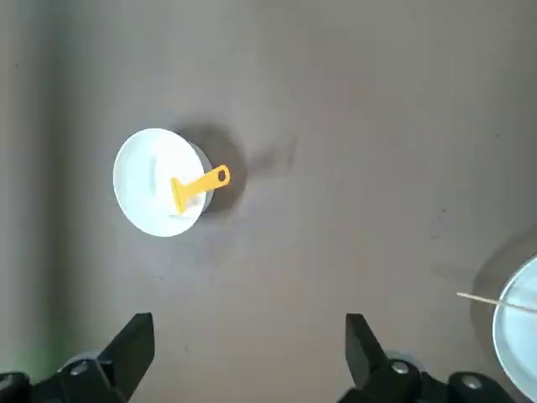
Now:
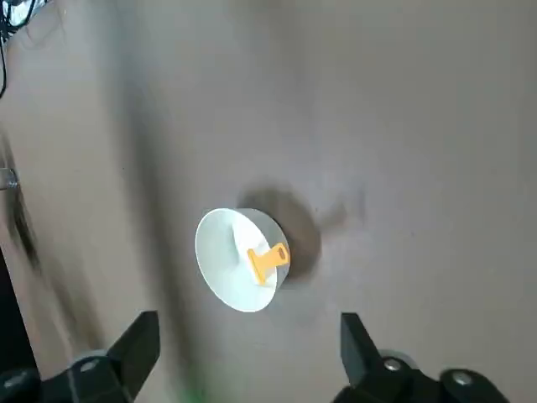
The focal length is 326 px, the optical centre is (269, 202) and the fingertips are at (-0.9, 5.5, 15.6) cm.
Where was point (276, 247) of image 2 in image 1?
[215, 170]
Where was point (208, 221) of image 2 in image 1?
[137, 139]
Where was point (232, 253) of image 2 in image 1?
[151, 181]
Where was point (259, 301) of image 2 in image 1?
[173, 229]
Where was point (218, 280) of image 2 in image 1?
[132, 204]
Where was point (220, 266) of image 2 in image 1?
[136, 190]
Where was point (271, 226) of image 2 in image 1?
[203, 157]
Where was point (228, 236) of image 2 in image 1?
[151, 162]
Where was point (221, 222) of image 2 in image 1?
[151, 143]
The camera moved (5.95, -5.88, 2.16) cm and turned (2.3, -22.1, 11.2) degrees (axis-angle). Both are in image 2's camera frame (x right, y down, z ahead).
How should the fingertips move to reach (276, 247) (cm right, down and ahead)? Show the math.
Same point in image 1: (215, 170)
Lens distortion: small
Corrected for the turn = (215, 170) rotated by (-2.3, 22.1, -11.2) degrees = (338, 182)
Disparity in y = 182 - 247 = -65 px
Pixels from centre = 182 - 202 = -20 px
Depth = (focal length * move down - pixels from centre * move ahead) / disparity = (326 * (-5.88) - (-20) * 2.16) / (-65) = (-1916.88 - (-43.2)) / (-65) = -1873.68 / (-65) = 28.8 cm
Right of the camera = (x - centre x) * depth / focal length = (276 - 269) * 28.8 / 326 = 0.6 cm
Down from the camera = (y - centre y) * depth / focal length = (247 - 202) * 28.8 / 326 = 4.0 cm
Offset = (right, down, depth) - fingertips = (0.6, 4.0, 28.8) - (-0.9, 5.5, 15.6) = (1.5, -1.5, 13.2) cm
Between the fingers? no
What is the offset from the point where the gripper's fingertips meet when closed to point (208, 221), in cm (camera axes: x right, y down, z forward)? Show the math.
Same point in image 1: (137, 139)
Lens distortion: small
Corrected for the turn = (137, 139) rotated by (-2.3, 22.1, -11.2) degrees = (261, 170)
Disparity in x = 261 - 208 = 53 px
Pixels from centre = 261 - 269 = -8 px
Depth = (focal length * move right - pixels from centre * move ahead) / disparity = (326 * 5.95 - (-8) * 2.16) / 53 = (1939.7 - (-17.28)) / 53 = 1956.98 / 53 = 36.9 cm
Right of the camera = (x - centre x) * depth / focal length = (208 - 269) * 36.9 / 326 = -6.9 cm
Down from the camera = (y - centre y) * depth / focal length = (221 - 202) * 36.9 / 326 = 2.2 cm
Offset = (right, down, depth) - fingertips = (-6.9, 2.2, 36.9) - (-0.9, 5.5, 15.6) = (-6.0, -3.3, 21.3) cm
Between the fingers? no
